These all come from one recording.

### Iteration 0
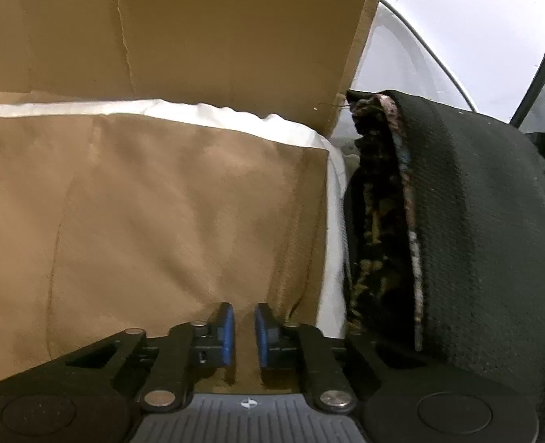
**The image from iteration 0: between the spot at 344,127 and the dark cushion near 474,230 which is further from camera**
the spot at 344,127


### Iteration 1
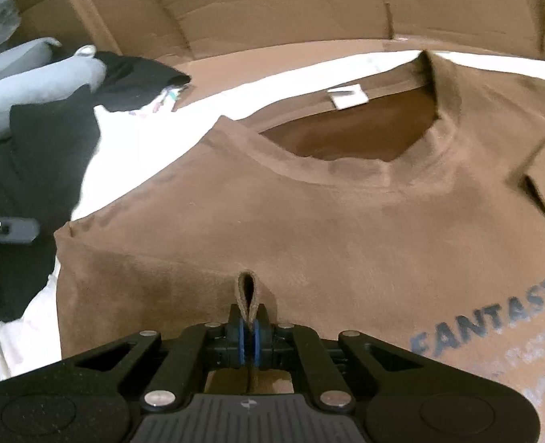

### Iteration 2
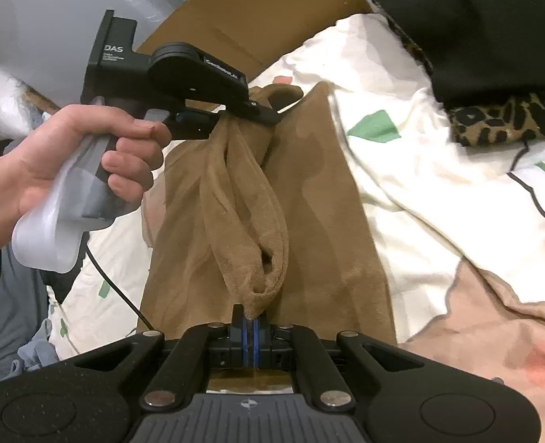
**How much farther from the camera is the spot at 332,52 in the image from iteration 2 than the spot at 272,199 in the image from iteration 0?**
6.5 in

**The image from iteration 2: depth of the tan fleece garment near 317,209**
9.3 in

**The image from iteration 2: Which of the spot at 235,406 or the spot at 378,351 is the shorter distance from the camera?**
the spot at 235,406

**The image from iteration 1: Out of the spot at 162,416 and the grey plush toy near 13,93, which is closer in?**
the spot at 162,416

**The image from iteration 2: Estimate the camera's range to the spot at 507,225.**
6.0 in

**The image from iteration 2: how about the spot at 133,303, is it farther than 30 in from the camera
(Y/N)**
N

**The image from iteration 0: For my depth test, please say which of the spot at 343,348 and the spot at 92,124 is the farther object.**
the spot at 92,124

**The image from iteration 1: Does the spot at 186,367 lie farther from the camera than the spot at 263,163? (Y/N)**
N

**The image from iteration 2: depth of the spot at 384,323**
6.5 in

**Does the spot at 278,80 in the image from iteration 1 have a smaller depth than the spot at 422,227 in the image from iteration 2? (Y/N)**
N

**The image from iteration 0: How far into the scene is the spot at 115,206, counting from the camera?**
6.9 in

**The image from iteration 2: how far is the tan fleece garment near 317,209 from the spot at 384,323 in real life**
4.1 in

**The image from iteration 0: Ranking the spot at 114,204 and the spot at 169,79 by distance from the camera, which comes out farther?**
the spot at 169,79

